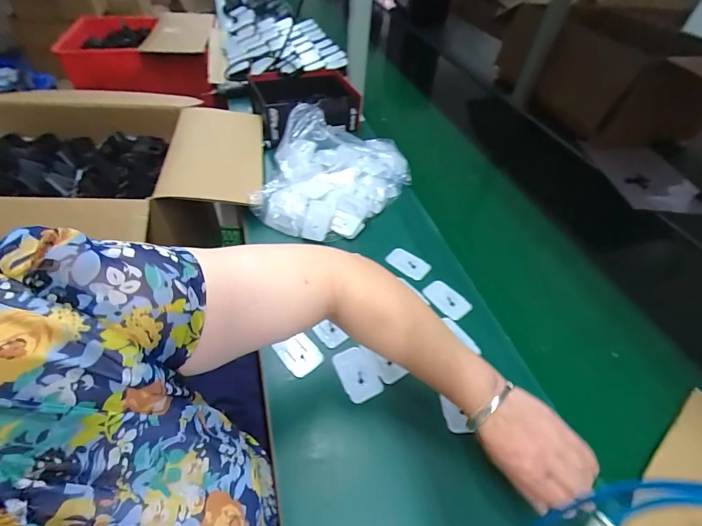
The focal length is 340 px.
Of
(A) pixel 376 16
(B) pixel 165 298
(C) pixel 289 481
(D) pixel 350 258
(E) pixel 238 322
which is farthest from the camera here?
(A) pixel 376 16

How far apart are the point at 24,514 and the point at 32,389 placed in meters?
0.052

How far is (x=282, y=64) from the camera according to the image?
1047mm

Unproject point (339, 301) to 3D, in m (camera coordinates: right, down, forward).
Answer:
(-0.010, 0.034, 0.297)

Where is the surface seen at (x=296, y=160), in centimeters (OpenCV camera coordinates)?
(-10.4, -19.7, 65.4)

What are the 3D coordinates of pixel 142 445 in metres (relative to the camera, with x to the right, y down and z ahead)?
(-0.123, 0.108, 0.200)

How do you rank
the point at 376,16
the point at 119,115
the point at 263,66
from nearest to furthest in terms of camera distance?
the point at 119,115 < the point at 263,66 < the point at 376,16

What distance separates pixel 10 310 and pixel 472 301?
510 millimetres

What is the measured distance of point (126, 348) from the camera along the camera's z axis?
184 mm

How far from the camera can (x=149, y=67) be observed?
117.2cm

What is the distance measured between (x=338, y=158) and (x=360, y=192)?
10.6cm

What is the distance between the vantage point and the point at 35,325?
16.5 centimetres

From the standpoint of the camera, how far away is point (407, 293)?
326mm

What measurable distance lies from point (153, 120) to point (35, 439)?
82.3 cm

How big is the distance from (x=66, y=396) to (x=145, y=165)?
2.319 feet

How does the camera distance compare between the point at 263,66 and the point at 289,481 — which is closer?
the point at 289,481

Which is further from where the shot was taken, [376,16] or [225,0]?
[376,16]

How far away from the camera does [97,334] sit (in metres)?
0.176

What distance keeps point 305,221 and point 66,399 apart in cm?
45.4

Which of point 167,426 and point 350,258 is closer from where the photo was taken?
point 167,426

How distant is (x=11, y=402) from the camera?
0.151 meters

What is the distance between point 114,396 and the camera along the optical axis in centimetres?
18.6

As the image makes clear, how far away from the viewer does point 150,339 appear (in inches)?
7.62
